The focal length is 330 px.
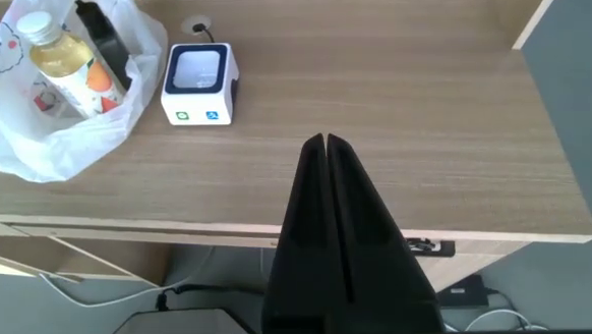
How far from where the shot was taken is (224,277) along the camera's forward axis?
1063 millimetres

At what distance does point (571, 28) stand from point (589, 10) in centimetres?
21.0

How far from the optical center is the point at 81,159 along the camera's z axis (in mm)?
459

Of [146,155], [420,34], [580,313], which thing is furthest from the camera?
[580,313]

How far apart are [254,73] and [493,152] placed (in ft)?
1.293

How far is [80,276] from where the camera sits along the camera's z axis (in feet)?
3.467

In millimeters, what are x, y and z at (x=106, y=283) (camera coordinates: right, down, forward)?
(-603, 371, 1059)

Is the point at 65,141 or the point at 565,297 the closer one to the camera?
the point at 65,141

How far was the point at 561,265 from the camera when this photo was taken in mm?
1109

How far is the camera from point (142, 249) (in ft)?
3.308

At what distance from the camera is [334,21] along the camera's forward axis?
0.630 m

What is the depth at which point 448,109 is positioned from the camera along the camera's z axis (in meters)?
0.525

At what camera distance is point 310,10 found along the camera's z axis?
0.647m

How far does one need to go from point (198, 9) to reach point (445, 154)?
0.534m

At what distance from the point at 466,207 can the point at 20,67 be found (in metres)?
0.659

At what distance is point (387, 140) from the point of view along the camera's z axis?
49.7 centimetres

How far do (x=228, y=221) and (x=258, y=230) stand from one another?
42 millimetres

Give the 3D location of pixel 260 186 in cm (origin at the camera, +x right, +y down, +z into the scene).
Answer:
(-4.8, 2.7, 45.7)

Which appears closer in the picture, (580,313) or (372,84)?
(372,84)

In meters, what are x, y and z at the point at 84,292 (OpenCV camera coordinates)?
(-0.663, 0.395, 1.046)

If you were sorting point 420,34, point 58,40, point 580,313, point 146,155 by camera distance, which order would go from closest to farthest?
point 58,40, point 146,155, point 420,34, point 580,313

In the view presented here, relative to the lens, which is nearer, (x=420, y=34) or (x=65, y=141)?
(x=65, y=141)

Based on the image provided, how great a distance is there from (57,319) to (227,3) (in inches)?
41.03
